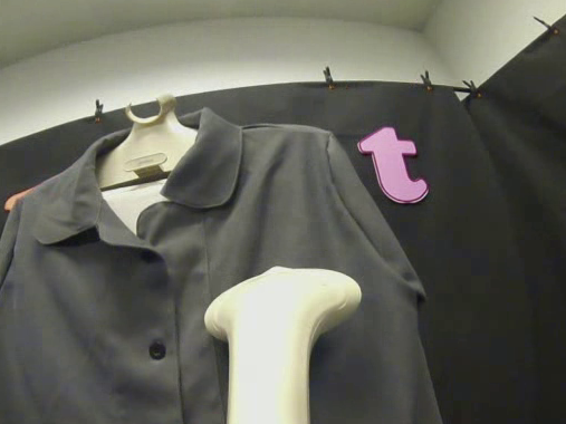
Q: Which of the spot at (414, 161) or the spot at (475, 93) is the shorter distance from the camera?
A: spot at (414, 161)
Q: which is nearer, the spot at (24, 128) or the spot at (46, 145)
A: spot at (46, 145)
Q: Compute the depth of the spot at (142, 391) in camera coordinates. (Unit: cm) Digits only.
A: 24
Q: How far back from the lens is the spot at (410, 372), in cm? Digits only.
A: 23
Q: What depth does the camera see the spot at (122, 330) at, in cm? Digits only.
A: 27
